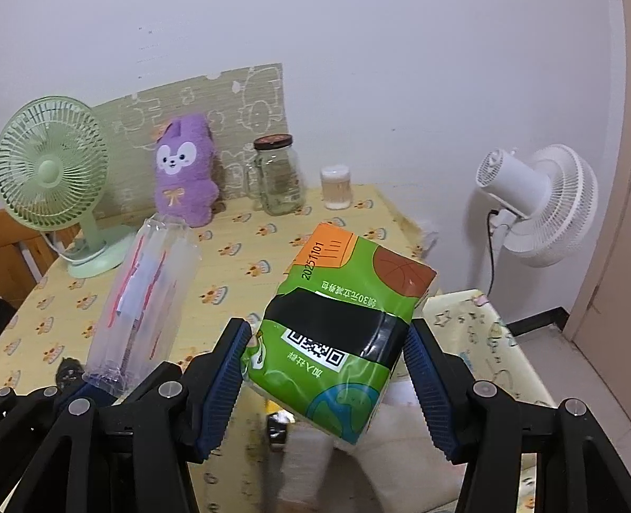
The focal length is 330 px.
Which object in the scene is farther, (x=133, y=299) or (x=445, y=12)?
(x=445, y=12)

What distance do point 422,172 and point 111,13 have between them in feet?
2.666

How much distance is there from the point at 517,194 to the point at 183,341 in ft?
2.124

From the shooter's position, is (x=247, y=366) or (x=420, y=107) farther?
(x=420, y=107)

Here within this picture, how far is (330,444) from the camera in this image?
0.643 feet

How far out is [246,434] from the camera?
0.188 metres

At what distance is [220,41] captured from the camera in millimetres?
528

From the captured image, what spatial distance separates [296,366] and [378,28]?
678mm

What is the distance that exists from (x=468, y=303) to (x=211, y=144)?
0.547 meters

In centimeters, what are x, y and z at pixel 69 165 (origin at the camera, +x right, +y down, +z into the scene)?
(-37.5, -13.2, 37.6)

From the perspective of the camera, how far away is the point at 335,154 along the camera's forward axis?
26.89 inches

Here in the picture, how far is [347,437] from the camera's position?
0.296 feet

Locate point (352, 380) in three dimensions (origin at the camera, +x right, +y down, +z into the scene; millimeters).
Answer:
(11, 40, 98)

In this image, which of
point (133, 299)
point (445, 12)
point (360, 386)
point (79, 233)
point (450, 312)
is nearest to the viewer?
point (360, 386)

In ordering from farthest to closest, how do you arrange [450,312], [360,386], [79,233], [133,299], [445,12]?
[79,233] → [445,12] → [450,312] → [133,299] → [360,386]

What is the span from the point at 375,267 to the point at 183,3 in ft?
2.238

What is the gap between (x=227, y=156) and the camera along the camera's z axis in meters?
0.660

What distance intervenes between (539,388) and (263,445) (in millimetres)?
192

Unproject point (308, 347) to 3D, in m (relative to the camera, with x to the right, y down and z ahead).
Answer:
(-0.003, 0.030, 0.107)

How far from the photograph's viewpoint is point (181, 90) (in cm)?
57.1

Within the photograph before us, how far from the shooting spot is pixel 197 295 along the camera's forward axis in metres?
0.426

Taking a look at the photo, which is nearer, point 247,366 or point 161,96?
point 247,366

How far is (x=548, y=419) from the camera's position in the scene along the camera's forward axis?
61 mm
